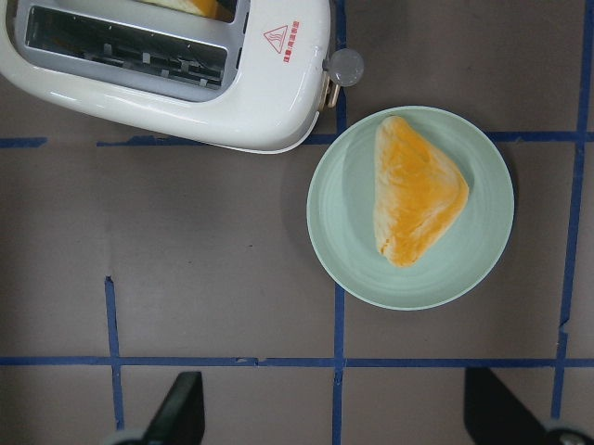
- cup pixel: Not in frame
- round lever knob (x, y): column 346, row 65
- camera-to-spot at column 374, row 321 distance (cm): 46
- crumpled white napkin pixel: Not in view
